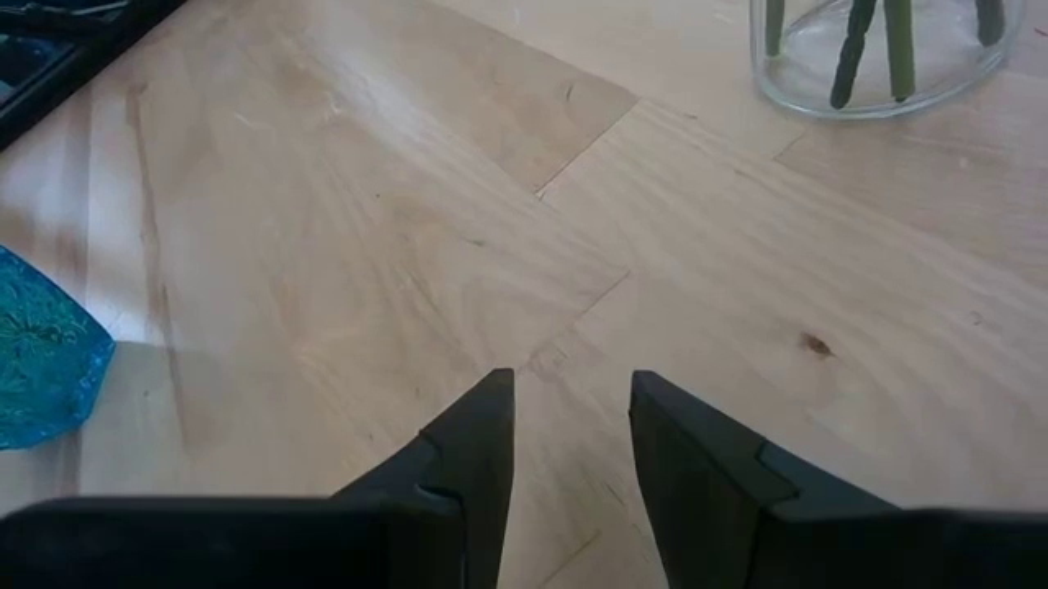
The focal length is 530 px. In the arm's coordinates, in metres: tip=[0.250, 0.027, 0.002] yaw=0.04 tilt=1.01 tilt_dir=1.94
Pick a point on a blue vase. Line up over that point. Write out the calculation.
Blue vase: pixel (56, 344)
Going straight down, the gripper lands at: (603, 413)
Gap right in the image: about -0.203 m
Gap up in the image: about 0.051 m
Image right, in the arm's axes = (cos(yaw), sin(yaw)) = (cos(0.04), sin(0.04)) = (0.999, 0.040)
Image up, in the arm's axes = (-sin(yaw), cos(yaw)) = (-0.040, 0.999)
Move = gap right * image right + gap up * image up = -0.203 * (0.999, 0.040) + 0.051 * (-0.040, 0.999) = (-0.205, 0.043) m
Goal = tip + move = (0.250, 0.027) + (-0.205, 0.043) = (0.045, 0.070) m
Distance to move = sqrt((-0.205)^2 + 0.043^2) = 0.209 m
Already lined up (within 0.02 m)? 0.209 >= 0.02, so no
